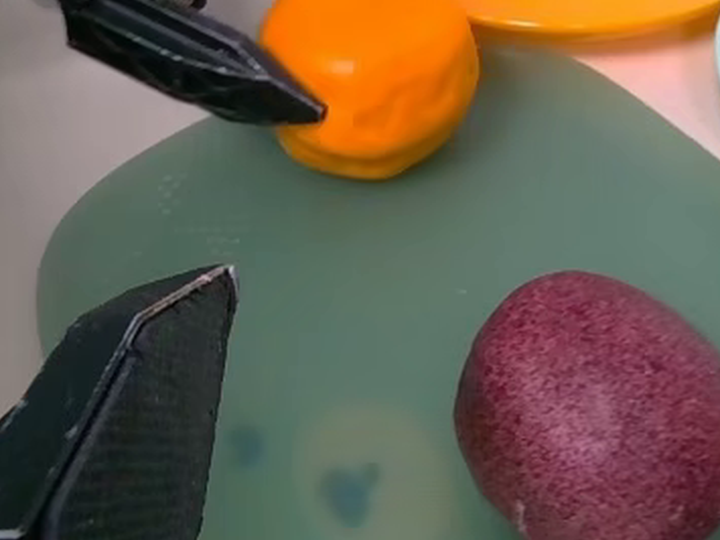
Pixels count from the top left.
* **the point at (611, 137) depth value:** 26.5 centimetres.
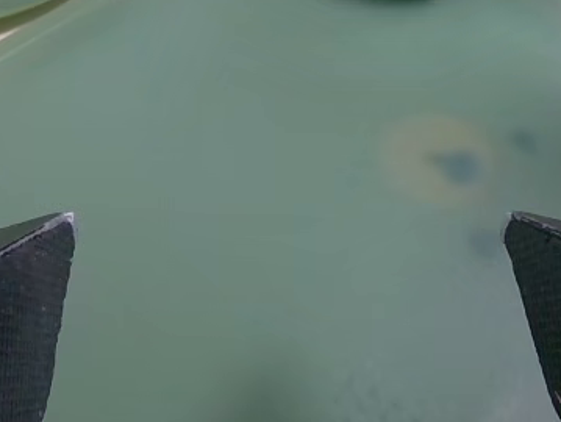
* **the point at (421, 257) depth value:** 17.2 centimetres.
